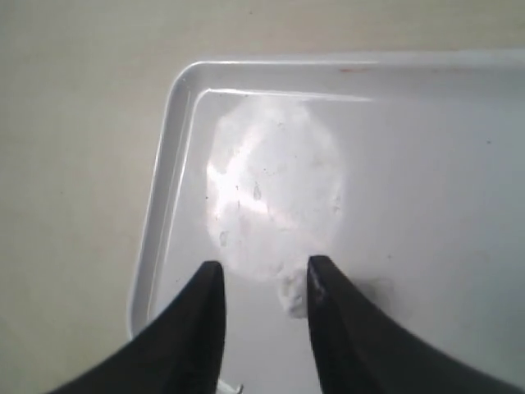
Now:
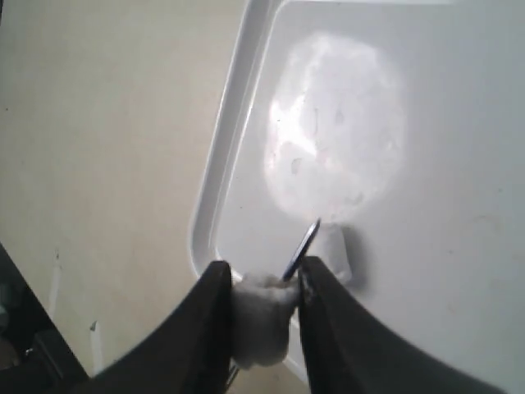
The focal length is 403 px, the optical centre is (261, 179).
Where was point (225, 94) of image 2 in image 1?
[158, 166]
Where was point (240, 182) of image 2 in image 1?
[177, 252]
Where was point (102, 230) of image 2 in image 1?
[38, 310]
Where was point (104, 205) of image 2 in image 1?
[39, 283]
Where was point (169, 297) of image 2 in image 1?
hidden
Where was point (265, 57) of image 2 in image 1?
[194, 130]
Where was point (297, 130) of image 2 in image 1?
[227, 198]
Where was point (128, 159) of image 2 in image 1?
[63, 233]
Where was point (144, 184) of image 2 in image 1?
[81, 258]
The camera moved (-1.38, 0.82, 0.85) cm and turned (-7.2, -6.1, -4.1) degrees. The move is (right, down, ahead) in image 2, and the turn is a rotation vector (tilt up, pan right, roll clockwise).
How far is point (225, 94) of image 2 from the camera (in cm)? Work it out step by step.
Same point in image 1: (158, 166)
Lens distortion: small
Corrected for the turn = (158, 166) rotated by (7.2, 6.1, 4.1) degrees = (205, 110)
Parallax in x = 205 − 225 = -20 px
Pixels from centre = 205 − 261 = -56 px
Depth = (focal length × move right − pixels from centre × move ahead) ÷ parallax = (403 × (-1.38) − (-56) × 0.85) ÷ (-20) = (-556.14 − (-47.6)) ÷ (-20) = -508.54 ÷ (-20) = 25.4 cm
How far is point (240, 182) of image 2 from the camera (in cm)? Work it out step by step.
Same point in image 1: (177, 252)
Lens distortion: small
Corrected for the turn = (177, 252) rotated by (7.2, 6.1, 4.1) degrees = (219, 195)
Parallax in x = 219 − 240 = -21 px
Pixels from centre = 219 − 261 = -42 px
Depth = (focal length × move right − pixels from centre × move ahead) ÷ parallax = (403 × (-1.38) − (-42) × 0.85) ÷ (-21) = (-556.14 − (-35.7)) ÷ (-21) = -520.44 ÷ (-21) = 24.8 cm
